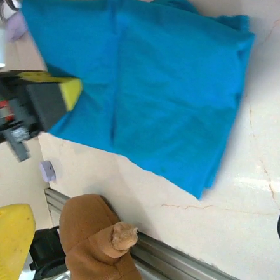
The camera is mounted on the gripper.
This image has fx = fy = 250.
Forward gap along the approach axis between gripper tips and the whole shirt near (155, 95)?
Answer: ~171 mm
